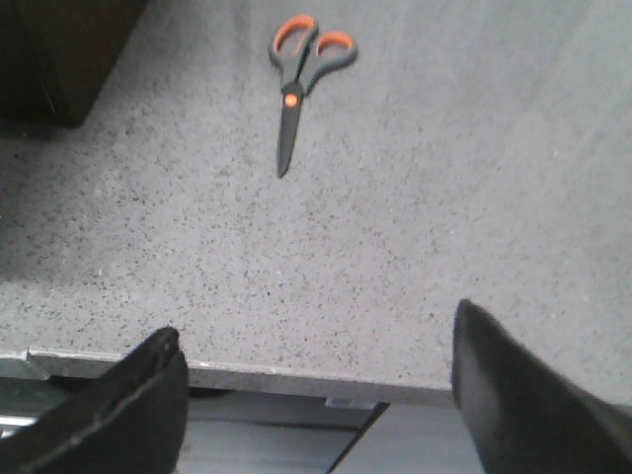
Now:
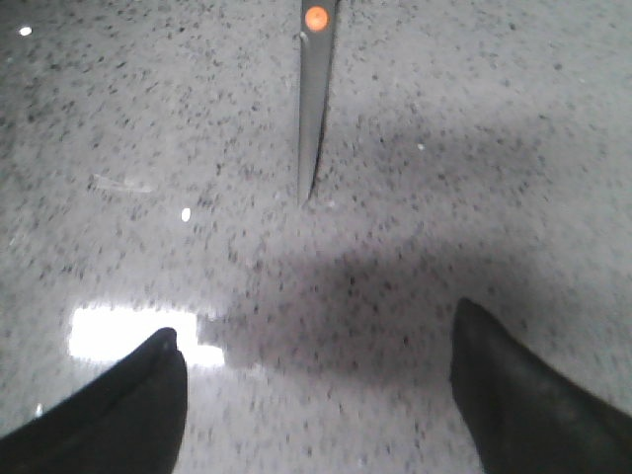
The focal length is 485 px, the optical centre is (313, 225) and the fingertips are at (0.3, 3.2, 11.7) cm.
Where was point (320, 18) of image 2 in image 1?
[293, 100]
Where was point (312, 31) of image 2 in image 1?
[288, 106]
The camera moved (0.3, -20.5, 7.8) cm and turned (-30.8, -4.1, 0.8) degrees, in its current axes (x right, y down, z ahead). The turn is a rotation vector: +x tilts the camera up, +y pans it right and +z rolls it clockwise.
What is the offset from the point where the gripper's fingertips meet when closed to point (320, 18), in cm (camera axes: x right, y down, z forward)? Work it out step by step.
Same point in image 1: (293, 100)
Lens distortion: small
With the camera's turn undone = (293, 100) rotated by (30.8, 4.1, -0.8) degrees = (323, -264)
Disparity in y = -264 − 18 = -282 px
Pixels from centre = -264 − 225 = -489 px
Depth = (focal length × move down − pixels from centre × move ahead) / disparity = (485 × (-20.5) − (-489) × 7.8) / (-282) = (-9942.5 − (-3814.2)) / (-282) = -6128.3 / (-282) = 21.7 cm
Right of the camera = (x − centre x) × depth / focal length = (320 − 313) × 21.7 / 485 = 0.3 cm
Down from the camera = (y − centre y) × depth / focal length = (18 − 225) × 21.7 / 485 = -9.3 cm
From the fingertips = (right, down, depth) − fingertips = (0.3, -9.3, 21.7) − (0.3, 3.2, 11.7) = (0.0, -12.5, 10.0) cm
Would the fingertips close on that exact spot? no
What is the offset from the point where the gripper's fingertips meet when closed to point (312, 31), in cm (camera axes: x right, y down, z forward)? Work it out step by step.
Same point in image 1: (288, 106)
Lens distortion: small
With the camera's turn undone = (288, 106) rotated by (30.8, 4.1, -0.8) degrees = (316, -252)
Disparity in y = -252 − 31 = -283 px
Pixels from centre = -252 − 225 = -477 px
Depth = (focal length × move down − pixels from centre × move ahead) / disparity = (485 × (-20.5) − (-477) × 7.8) / (-283) = (-9942.5 − (-3720.6)) / (-283) = -6221.9 / (-283) = 22.0 cm
Right of the camera = (x − centre x) × depth / focal length = (312 − 313) × 22.0 / 485 = 0.0 cm
Down from the camera = (y − centre y) × depth / focal length = (31 − 225) × 22.0 / 485 = -8.8 cm
From the fingertips = (right, down, depth) − fingertips = (0.0, -8.8, 22.0) − (0.3, 3.2, 11.7) = (-0.3, -12.0, 10.3) cm
Would the fingertips close on that exact spot? no
